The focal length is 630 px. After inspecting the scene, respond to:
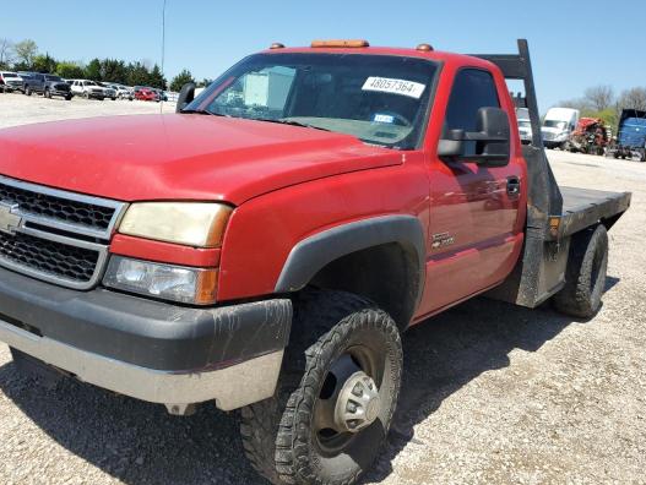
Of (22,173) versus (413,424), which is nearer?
(22,173)

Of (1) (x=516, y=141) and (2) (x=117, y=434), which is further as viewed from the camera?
(1) (x=516, y=141)

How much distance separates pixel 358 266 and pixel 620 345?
3.04 meters

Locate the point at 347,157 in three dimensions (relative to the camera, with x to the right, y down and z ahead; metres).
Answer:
(0.10, -0.36, 2.67)

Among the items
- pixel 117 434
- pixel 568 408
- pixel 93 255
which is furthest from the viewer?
pixel 568 408

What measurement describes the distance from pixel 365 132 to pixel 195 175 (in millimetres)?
1296

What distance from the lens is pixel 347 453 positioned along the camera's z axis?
280 centimetres

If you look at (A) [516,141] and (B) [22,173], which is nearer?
(B) [22,173]

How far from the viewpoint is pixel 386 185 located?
2.77m

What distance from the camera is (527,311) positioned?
5.71 m

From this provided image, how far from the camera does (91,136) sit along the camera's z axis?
8.56 feet

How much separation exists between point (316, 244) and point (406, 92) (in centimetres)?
138

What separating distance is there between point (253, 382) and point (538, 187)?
9.48 feet

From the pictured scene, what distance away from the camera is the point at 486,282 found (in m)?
3.96

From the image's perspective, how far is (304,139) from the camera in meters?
2.84

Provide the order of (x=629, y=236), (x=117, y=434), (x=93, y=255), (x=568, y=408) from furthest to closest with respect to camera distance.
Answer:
1. (x=629, y=236)
2. (x=568, y=408)
3. (x=117, y=434)
4. (x=93, y=255)

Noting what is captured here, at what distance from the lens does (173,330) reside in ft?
6.40

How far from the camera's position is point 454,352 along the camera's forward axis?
454 cm

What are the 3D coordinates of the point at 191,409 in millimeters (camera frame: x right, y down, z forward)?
(-454, 579, 2169)

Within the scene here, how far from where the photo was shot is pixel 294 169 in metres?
2.35

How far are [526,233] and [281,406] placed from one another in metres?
2.57

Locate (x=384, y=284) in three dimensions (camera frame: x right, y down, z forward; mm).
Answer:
(299, 206, 3070)

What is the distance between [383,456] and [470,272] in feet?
3.85
